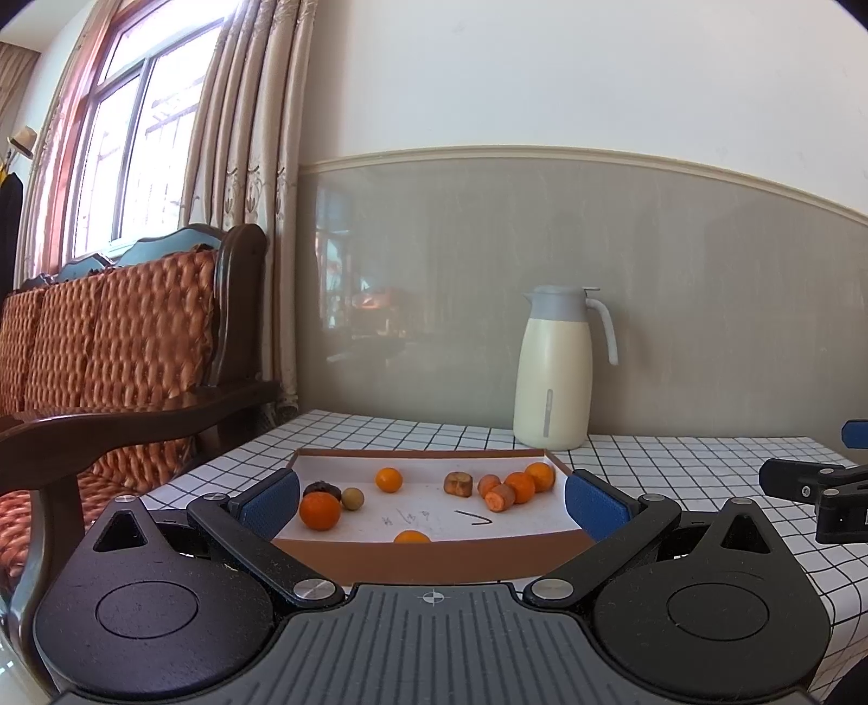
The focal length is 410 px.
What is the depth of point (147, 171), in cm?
108.9
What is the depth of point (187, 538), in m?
0.079
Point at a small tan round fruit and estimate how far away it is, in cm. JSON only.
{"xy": [351, 498], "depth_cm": 42.9}
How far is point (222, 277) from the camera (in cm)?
71.2
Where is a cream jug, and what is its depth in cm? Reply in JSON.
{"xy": [556, 368], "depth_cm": 63.5}
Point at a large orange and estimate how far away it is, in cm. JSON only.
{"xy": [318, 510], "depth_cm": 37.8}
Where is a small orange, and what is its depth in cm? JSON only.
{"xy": [390, 480], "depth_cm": 48.0}
